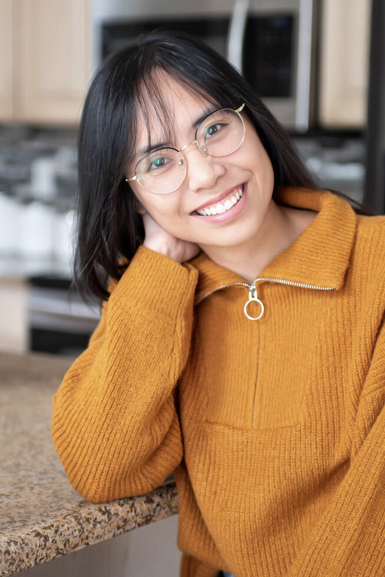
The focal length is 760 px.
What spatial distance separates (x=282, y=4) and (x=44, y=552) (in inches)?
84.2

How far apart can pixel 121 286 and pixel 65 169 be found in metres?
2.78

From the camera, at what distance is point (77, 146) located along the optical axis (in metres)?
1.19

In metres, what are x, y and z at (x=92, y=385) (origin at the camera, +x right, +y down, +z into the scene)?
(-0.14, 0.13, 1.05)

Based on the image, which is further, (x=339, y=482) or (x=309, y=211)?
(x=309, y=211)

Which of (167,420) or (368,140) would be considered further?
(368,140)

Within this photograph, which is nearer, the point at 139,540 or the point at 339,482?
the point at 339,482

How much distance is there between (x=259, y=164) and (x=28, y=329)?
219cm

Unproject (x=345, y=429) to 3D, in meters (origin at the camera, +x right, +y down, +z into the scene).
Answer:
(0.20, 0.18, 0.99)

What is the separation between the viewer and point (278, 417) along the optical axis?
1040 millimetres

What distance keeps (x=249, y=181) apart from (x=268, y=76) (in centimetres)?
163

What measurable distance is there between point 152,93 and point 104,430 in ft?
1.51

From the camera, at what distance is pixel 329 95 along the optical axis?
8.46 ft

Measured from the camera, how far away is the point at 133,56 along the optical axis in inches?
42.8

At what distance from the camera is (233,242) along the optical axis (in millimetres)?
1079

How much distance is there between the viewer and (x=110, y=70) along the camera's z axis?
1.09m

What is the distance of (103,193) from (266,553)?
557 mm

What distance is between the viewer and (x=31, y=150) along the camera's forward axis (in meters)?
3.87

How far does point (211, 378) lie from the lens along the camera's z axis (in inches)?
44.0

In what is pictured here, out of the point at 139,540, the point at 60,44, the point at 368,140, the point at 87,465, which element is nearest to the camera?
the point at 87,465

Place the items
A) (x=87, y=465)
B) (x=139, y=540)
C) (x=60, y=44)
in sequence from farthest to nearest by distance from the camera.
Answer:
(x=60, y=44) > (x=139, y=540) > (x=87, y=465)

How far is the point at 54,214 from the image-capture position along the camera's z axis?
146 inches

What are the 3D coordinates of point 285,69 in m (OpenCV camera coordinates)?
(0.32, -0.75, 2.60)
